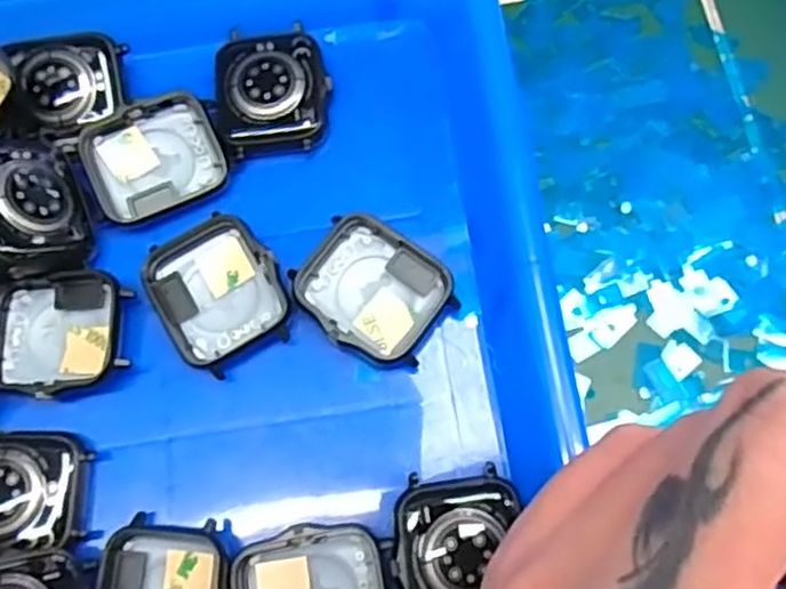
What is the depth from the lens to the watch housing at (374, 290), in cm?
24.7
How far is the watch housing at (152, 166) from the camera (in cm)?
26.1
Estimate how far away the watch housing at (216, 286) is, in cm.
24.8
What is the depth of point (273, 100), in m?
0.26
